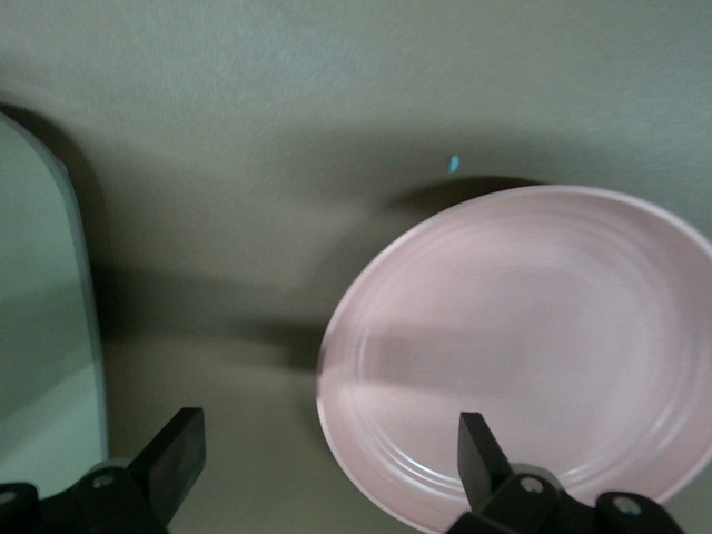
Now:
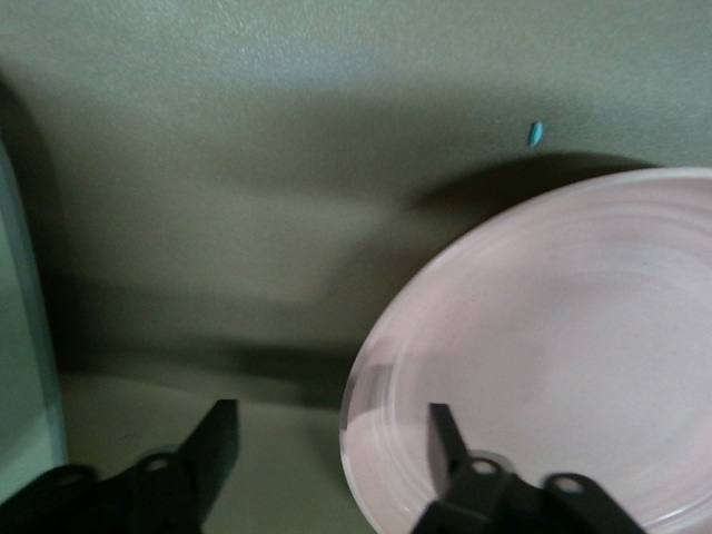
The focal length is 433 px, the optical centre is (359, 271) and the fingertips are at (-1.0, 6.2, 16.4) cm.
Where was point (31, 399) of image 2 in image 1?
[85, 364]
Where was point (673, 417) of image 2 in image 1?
[591, 384]
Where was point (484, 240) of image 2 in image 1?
[418, 240]
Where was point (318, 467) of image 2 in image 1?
[303, 422]
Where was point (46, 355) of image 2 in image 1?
[96, 330]
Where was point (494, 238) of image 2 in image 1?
[426, 238]
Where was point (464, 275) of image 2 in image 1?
[407, 266]
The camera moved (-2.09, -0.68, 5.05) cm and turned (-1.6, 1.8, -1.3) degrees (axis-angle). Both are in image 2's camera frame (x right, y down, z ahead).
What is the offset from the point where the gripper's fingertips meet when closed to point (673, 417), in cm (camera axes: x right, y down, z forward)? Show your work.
In image 1: (591, 384)
Lens distortion: small
Without the rotation = (591, 384) rotated by (1.6, -1.8, 1.3) degrees = (570, 374)
Disparity in x = 570 - 673 = -103 px
Pixels from centre = 570 - 359 = 211 px
Depth = (focal length * move right - pixels from centre * move ahead) / disparity = (433 * (-2.09) - 211 * 5.05) / (-103) = (-904.97 - 1065.55) / (-103) = -1970.52 / (-103) = 19.1 cm
Right of the camera ~ 14.0 cm
Down from the camera ~ 6.6 cm
From the fingertips = (right, down, depth) - fingertips = (14.0, 6.6, 19.1) - (-1.0, 6.2, 16.4) = (15.0, 0.4, 2.7) cm
Between the fingers? no
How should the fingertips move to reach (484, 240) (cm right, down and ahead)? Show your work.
In image 1: (418, 240)
Lens distortion: small
Without the rotation = (418, 240) rotated by (1.6, -1.8, 1.3) degrees = (405, 229)
Disparity in x = 405 - 484 = -79 px
Pixels from centre = 405 - 359 = 46 px
Depth = (focal length * move right - pixels from centre * move ahead) / disparity = (433 * (-2.09) - 46 * 5.05) / (-79) = (-904.97 - 232.3) / (-79) = -1137.27 / (-79) = 14.4 cm
Right of the camera = (x - centre x) * depth / focal length = (484 - 359) * 14.4 / 433 = 4.2 cm
Down from the camera = (y - centre y) * depth / focal length = (240 - 271) * 14.4 / 433 = -1.0 cm
From the fingertips = (right, down, depth) - fingertips = (4.2, -1.0, 14.4) - (-1.0, 6.2, 16.4) = (5.2, -7.2, -2.0) cm
Between the fingers? no
